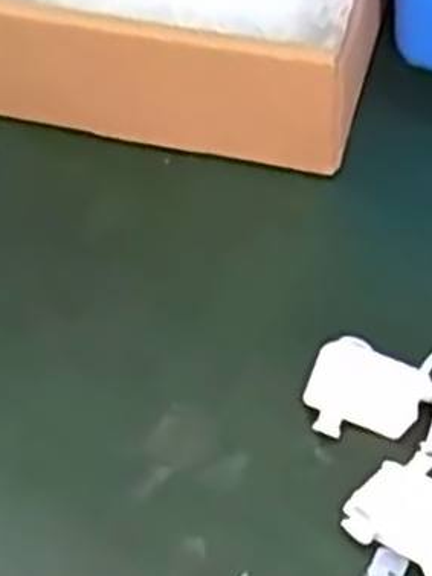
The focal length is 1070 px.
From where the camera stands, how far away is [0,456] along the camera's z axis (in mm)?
302

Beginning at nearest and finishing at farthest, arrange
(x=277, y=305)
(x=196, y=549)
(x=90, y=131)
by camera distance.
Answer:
1. (x=196, y=549)
2. (x=277, y=305)
3. (x=90, y=131)

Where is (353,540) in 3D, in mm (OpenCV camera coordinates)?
(36, 66, 278)

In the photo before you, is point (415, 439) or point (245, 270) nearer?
point (415, 439)

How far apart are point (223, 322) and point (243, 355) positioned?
13mm

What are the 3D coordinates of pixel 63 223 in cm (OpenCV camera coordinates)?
(-4.9, -2.1, 34.9)

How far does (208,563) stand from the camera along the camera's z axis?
0.28 meters

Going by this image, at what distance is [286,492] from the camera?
29.0 cm

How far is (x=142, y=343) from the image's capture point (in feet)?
1.06

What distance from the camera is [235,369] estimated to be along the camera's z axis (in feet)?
1.03

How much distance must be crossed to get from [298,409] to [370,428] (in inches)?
0.84

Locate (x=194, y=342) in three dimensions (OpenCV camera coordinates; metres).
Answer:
(-0.006, 0.016, 0.321)

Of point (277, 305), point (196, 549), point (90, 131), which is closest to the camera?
point (196, 549)

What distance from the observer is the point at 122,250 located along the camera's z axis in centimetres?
34.2

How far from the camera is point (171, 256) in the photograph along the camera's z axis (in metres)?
0.34

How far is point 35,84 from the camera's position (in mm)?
354

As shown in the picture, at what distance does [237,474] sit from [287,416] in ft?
0.07

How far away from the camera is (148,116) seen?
350 millimetres

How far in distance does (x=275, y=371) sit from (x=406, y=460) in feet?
0.16

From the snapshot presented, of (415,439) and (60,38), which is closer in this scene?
(415,439)

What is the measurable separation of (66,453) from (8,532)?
0.03m
